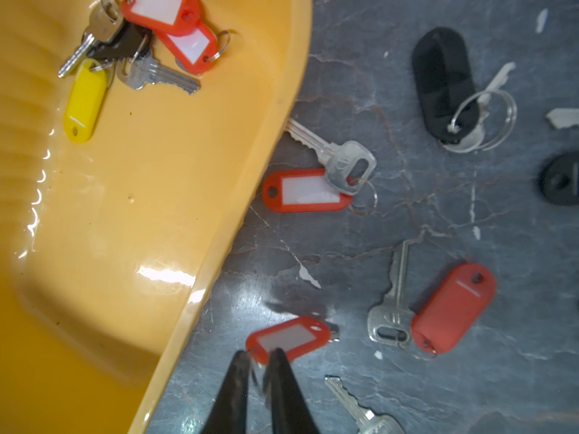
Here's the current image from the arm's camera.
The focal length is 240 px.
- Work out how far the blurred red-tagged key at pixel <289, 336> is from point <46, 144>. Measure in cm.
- 18.9 cm
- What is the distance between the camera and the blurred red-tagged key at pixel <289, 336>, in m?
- 0.121 m
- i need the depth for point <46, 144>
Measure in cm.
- 14.1 cm
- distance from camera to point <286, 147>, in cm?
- 13.6 cm
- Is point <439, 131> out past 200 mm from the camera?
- nope
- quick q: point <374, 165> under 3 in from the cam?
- nope
